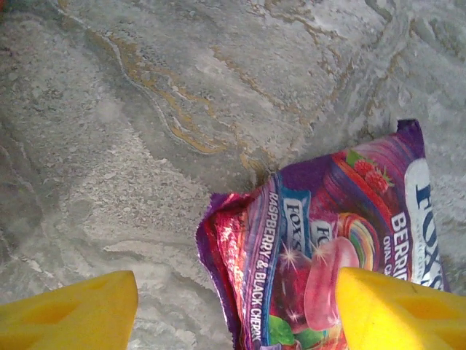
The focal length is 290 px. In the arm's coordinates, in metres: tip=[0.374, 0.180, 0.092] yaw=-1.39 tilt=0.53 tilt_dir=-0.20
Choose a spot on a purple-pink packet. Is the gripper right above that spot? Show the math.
Purple-pink packet: at (328, 241)
Spot straight below the gripper: (217, 254)
Error right in the picture ≈ 0.052 m
Error up in the picture ≈ 0.005 m
Picture right, in the arm's axes = (cos(yaw), sin(yaw)) = (cos(-1.39), sin(-1.39)) = (0.180, -0.984)
Picture up, in the arm's axes = (-sin(yaw), cos(yaw)) = (0.984, 0.180)
Move = error right × picture right + error up × picture up = 0.052 × (0.180, -0.984) + 0.005 × (0.984, 0.180) = (0.014, -0.050) m
Goal = tip + move = (0.374, 0.180) + (0.014, -0.050) = (0.388, 0.130) m
Length of the move = √(0.014² + (-0.050)²) = 0.052 m
Lined up (within 0.02 m)? 0.052 ≥ 0.02, so no
